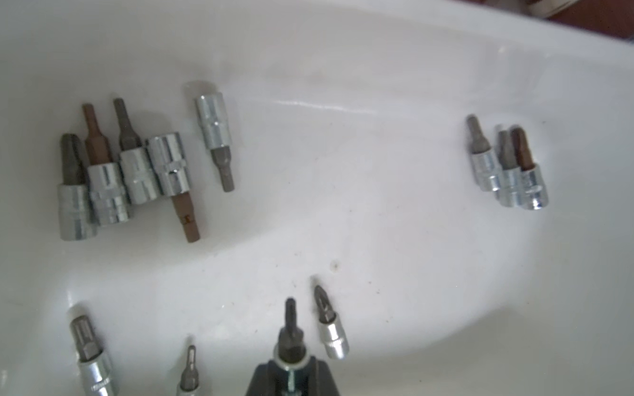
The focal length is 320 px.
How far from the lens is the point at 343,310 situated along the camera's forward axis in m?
0.152

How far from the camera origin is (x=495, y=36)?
7.7 cm

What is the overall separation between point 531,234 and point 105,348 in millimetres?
208

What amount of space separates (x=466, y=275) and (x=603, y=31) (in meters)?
0.110

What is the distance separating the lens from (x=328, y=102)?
0.128 m

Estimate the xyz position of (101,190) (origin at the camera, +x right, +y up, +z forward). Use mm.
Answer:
(-73, 2, 102)

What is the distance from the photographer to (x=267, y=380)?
8.4 cm

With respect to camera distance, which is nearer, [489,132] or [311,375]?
[311,375]

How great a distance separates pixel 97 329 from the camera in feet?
0.383

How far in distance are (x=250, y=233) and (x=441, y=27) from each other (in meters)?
0.093

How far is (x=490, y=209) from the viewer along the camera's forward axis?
169 mm

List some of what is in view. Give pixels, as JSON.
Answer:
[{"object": "storage box", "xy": [481, 70]}]

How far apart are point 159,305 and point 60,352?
0.037 m

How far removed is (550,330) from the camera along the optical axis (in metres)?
0.173

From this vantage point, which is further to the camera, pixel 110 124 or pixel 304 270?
pixel 304 270

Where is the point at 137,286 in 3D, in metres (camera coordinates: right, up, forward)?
(-0.070, -0.032, 0.119)

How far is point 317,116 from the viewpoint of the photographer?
0.130m

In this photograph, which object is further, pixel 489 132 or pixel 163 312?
pixel 489 132
